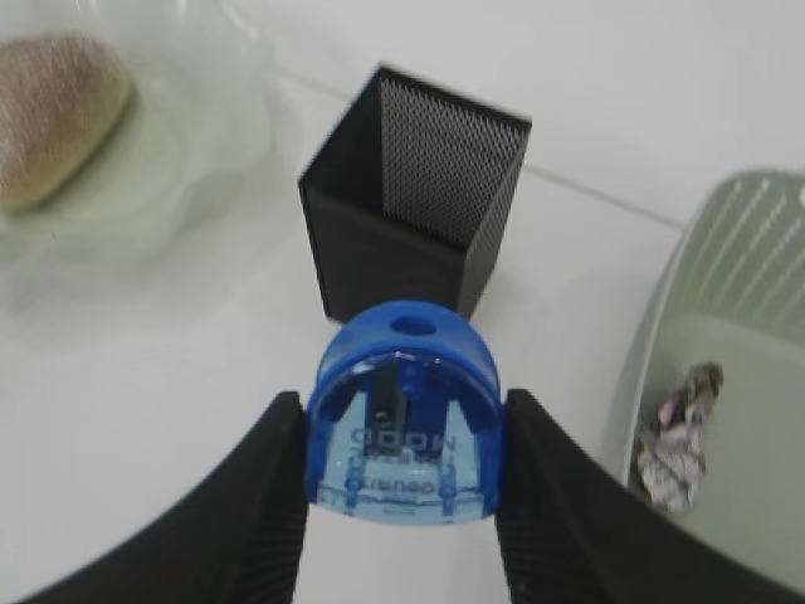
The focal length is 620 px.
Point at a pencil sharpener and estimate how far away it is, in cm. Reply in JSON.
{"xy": [405, 419], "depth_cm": 10.9}
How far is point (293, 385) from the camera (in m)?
0.313
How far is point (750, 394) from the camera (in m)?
0.312
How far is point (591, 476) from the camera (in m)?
0.086
